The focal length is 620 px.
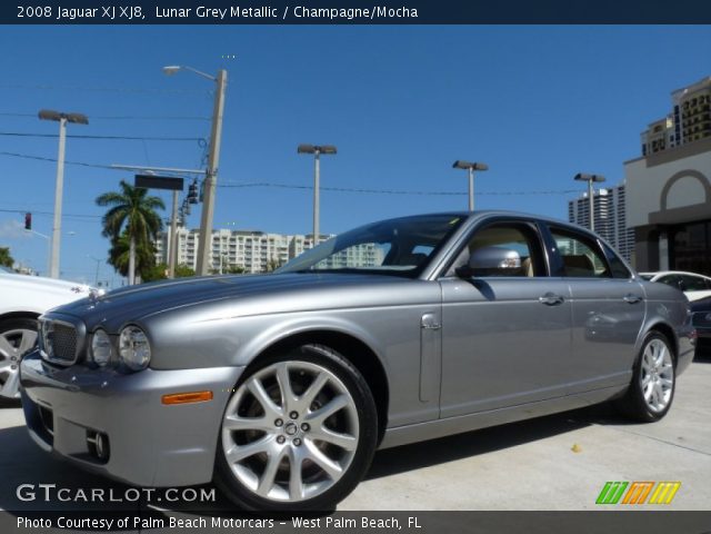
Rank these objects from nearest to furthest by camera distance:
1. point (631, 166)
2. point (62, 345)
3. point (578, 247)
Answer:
point (62, 345)
point (578, 247)
point (631, 166)

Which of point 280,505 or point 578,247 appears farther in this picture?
point 578,247

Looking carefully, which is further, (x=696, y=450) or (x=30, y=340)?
(x=30, y=340)

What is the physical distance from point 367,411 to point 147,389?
99 centimetres

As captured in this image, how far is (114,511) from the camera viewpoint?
275 centimetres

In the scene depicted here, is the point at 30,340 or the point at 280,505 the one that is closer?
the point at 280,505

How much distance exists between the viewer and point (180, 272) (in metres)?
70.9

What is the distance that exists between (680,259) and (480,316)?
68.5 feet

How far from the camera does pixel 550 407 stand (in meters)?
3.81

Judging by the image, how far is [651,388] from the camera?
4637mm

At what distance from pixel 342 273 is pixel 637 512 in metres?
1.93

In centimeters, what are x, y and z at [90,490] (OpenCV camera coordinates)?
(-128, 108, 302)

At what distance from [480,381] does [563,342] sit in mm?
784

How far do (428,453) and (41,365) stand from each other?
7.23 feet

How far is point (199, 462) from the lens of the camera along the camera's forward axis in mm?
2490

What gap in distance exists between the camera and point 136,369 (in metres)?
2.46

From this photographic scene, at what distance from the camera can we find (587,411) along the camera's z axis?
505cm

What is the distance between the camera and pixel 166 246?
2913 inches

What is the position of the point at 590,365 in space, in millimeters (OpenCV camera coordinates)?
(1520, 636, 4023)

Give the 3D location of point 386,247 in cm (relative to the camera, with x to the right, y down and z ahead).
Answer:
(19, -12, 389)

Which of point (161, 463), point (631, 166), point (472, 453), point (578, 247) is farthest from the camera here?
point (631, 166)

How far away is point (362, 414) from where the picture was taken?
285 cm

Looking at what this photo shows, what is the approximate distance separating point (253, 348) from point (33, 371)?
116 cm
